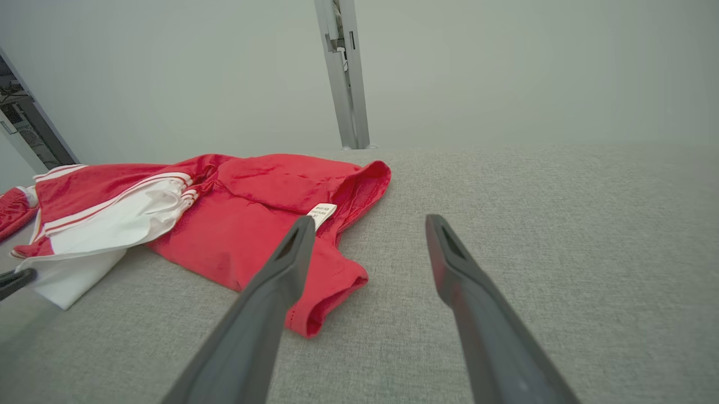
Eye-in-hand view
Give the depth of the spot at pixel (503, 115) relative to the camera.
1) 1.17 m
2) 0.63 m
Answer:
2) 0.63 m
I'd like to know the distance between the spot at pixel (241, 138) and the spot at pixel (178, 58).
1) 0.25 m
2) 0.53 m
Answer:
1) 0.25 m
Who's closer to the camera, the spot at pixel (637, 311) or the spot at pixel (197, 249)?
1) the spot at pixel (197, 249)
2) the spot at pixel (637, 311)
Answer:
2) the spot at pixel (637, 311)
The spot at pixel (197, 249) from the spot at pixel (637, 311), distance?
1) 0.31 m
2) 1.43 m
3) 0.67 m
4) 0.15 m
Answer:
1) 0.31 m
